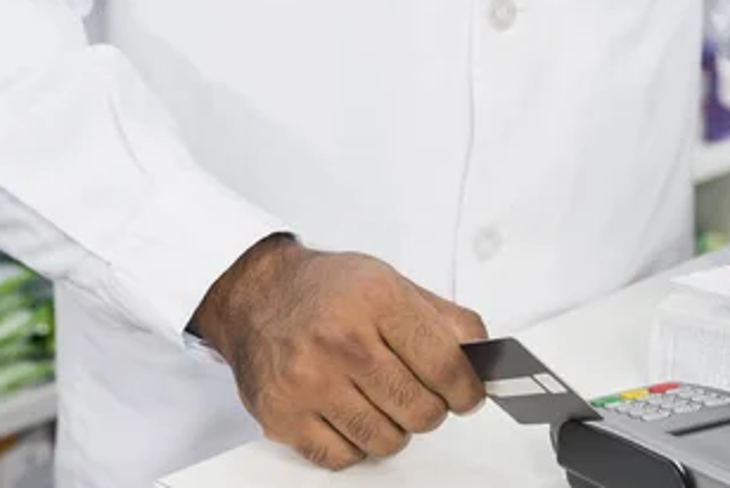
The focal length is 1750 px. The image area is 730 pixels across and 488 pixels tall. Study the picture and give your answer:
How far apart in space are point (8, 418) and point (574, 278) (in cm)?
90

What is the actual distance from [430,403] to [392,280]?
0.08m

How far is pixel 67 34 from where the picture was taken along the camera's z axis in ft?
4.16

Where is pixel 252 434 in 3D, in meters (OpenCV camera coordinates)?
(-0.10, 0.16, 1.50)

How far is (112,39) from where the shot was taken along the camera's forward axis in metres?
1.46

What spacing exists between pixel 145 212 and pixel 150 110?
0.08m

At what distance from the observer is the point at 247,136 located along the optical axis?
56.1 inches

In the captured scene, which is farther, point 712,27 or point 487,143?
point 712,27

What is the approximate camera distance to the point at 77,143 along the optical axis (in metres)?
1.23

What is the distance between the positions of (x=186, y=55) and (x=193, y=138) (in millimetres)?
69

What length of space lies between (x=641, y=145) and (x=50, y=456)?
1041 mm

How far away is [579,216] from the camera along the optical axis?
1.52 meters

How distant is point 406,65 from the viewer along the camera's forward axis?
141 centimetres

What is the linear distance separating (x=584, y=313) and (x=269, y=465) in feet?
1.24

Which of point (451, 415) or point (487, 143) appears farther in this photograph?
point (487, 143)

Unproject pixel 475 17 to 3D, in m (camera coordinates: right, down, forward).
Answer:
(0.09, -0.18, 1.41)

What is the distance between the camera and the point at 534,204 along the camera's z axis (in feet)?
4.87

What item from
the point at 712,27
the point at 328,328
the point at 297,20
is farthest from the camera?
the point at 712,27

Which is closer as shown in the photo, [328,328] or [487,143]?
[328,328]

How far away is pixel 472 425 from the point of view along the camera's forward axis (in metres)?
1.16

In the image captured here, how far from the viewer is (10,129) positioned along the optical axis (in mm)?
1229

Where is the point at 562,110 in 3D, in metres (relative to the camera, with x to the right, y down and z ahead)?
(0.17, -0.11, 1.48)

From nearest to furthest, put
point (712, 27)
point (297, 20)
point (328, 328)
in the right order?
point (328, 328) < point (297, 20) < point (712, 27)
